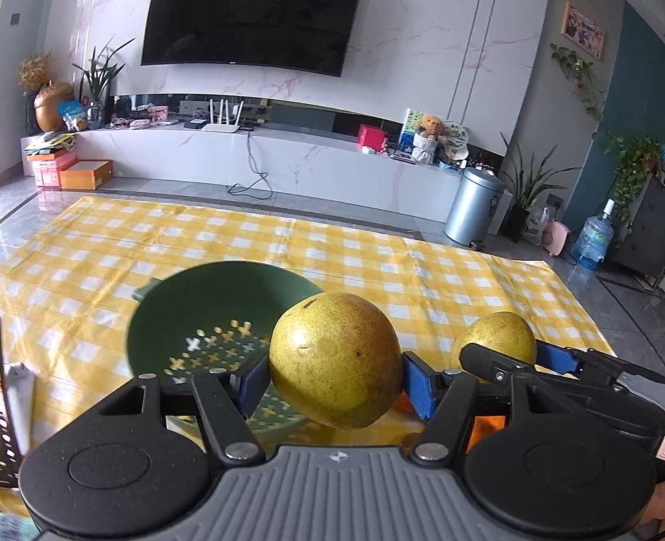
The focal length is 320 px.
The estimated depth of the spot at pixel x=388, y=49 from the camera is 5 feet.
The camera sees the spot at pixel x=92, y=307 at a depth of 1 foot.
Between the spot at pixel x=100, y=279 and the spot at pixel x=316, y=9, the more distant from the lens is the spot at pixel x=316, y=9.
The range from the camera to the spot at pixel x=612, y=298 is 5 feet.
